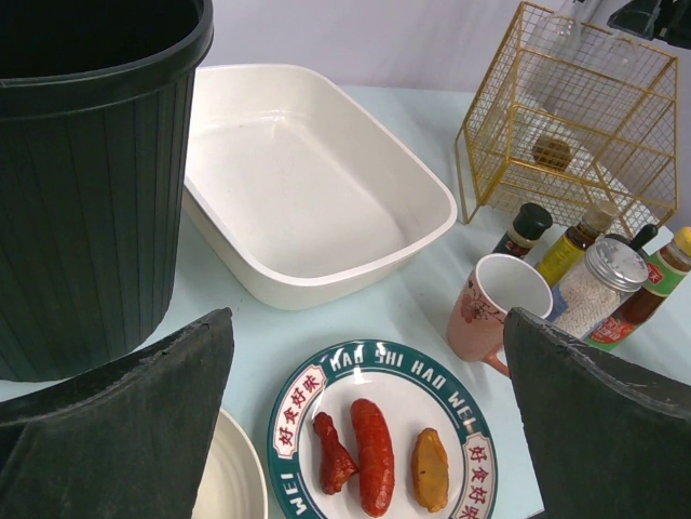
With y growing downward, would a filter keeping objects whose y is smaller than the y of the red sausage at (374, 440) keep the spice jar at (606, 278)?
Yes.

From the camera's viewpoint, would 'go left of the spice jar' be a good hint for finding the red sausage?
Yes.

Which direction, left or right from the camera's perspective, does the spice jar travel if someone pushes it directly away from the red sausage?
Right.

